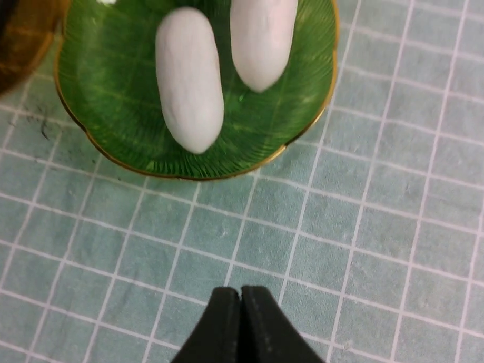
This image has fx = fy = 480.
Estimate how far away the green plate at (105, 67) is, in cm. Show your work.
Real size: about 23.8 cm
Edges: (58, 90), (332, 90)
Size in pixels = 332 - 58 = 274 px
Depth = focal length * real size / size in pixels = 480 * 23.8 / 274 = 41.7 cm
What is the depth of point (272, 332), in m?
0.091
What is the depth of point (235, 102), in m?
0.448
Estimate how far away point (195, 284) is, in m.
0.411
